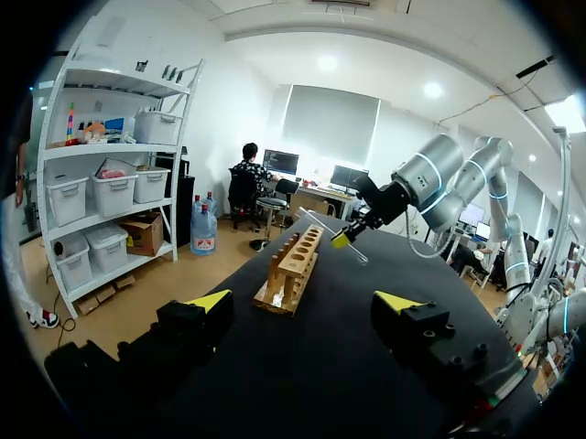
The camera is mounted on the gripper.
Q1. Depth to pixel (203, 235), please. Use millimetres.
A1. I'd estimate 1638 mm.

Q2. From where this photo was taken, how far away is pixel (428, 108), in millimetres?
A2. It's 1943 mm away.

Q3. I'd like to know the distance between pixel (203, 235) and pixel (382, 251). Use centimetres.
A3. Straight line: 155.6 cm.

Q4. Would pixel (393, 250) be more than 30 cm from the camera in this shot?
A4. Yep.

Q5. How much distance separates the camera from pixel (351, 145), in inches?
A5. About 106.6 in from the camera.

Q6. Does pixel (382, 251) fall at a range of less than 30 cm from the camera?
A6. Nope.

